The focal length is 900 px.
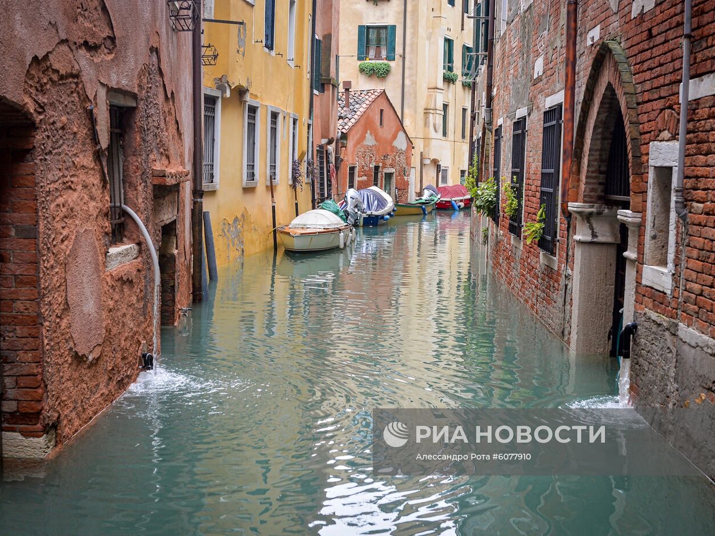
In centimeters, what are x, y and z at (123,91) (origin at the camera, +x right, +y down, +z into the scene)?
(-182, -138, 703)

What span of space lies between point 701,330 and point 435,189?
34.0m

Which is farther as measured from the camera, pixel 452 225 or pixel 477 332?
pixel 452 225

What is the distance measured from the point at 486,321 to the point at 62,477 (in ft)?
22.2

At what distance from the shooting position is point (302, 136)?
2276cm

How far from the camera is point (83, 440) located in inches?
231

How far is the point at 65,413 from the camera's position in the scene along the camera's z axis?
226 inches

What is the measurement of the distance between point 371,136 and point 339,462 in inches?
1084

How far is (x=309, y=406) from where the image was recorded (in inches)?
273

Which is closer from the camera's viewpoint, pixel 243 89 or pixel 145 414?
pixel 145 414

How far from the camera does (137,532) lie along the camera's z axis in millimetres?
4570

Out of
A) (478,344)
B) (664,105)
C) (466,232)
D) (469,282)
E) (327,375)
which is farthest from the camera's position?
(466,232)

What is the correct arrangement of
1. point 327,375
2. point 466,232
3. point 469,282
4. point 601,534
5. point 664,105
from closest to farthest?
point 601,534
point 664,105
point 327,375
point 469,282
point 466,232

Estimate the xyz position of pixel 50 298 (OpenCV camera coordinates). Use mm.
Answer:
(-1847, 185, 5442)

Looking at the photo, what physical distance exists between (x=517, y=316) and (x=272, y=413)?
17.9ft

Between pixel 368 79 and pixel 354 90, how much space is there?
2.45 ft

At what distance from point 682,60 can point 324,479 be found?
3564 mm

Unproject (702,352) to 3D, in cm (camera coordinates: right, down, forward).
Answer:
(206, 50, 533)

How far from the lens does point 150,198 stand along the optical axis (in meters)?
8.03

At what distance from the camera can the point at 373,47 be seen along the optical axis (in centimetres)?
3768

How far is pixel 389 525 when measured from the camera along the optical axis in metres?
4.71

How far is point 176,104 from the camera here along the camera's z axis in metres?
9.66
